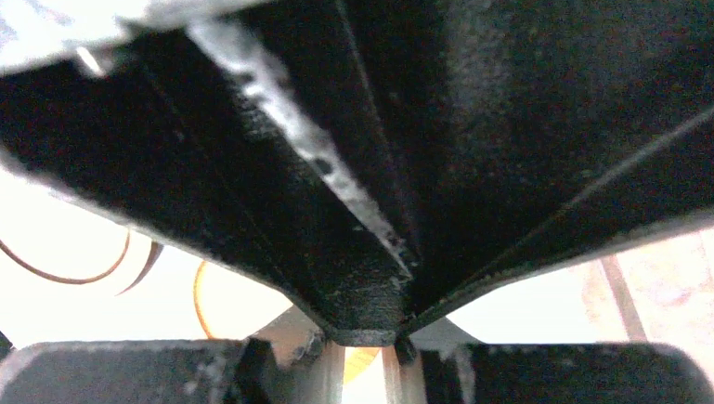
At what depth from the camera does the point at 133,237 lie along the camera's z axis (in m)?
0.159

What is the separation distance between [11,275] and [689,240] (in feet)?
0.907

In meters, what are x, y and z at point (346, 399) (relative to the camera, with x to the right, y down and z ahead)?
(-0.001, 0.028, 0.056)

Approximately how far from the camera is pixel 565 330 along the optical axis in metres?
0.152

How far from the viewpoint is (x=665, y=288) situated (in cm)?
13.8

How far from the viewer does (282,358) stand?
0.033 metres

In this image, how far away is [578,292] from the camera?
0.469 feet

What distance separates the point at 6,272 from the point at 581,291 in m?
0.244

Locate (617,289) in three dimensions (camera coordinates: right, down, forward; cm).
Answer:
(9.3, 3.1, 13.9)

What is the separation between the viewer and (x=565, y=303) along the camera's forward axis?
0.485 ft

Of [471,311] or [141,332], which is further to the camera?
[141,332]

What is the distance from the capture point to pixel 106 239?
162 mm

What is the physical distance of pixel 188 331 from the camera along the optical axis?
0.594ft

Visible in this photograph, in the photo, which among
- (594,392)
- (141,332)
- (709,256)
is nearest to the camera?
(594,392)

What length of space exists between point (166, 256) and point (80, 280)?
40 millimetres

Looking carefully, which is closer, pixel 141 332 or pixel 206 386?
pixel 206 386

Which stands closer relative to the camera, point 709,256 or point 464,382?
point 464,382

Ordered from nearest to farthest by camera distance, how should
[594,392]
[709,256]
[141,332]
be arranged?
[594,392]
[709,256]
[141,332]

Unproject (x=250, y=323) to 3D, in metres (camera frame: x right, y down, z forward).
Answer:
(-0.047, 0.053, 0.174)

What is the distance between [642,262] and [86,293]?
22.0 centimetres

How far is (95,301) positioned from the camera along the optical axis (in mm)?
183

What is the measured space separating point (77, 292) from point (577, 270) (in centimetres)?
20.2

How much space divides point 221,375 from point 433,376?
1.7 centimetres
